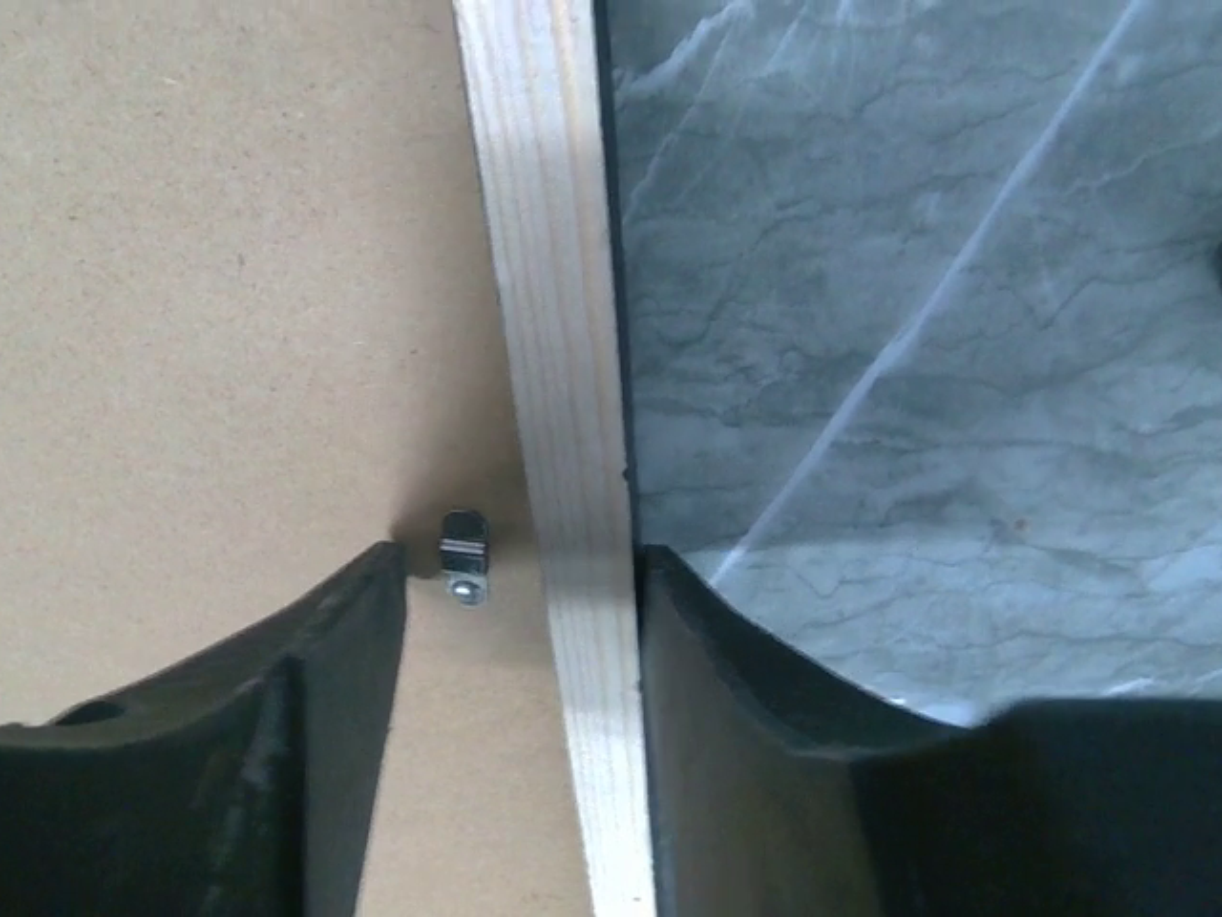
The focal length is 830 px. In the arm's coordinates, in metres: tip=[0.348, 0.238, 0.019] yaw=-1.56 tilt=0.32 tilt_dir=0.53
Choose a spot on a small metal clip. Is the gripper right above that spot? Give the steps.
Small metal clip: at (466, 533)
Going straight down, the gripper lands at: (523, 547)
Gap right in the image ~ -0.010 m
Gap up in the image ~ 0.005 m
Image right, in the arm's axes = (cos(yaw), sin(yaw)) = (cos(-1.56), sin(-1.56)) = (0.011, -1.000)
Image up, in the arm's axes = (-sin(yaw), cos(yaw)) = (1.000, 0.011)
Move = gap right * image right + gap up * image up = -0.010 * (0.011, -1.000) + 0.005 * (1.000, 0.011) = (0.005, 0.010) m
New position = tip + move = (0.348, 0.238) + (0.005, 0.010) = (0.353, 0.248) m
Distance to move = sqrt(0.005**2 + 0.010**2) = 0.011 m
Lined up (within 0.02 m)? 0.011 < 0.02, so yes
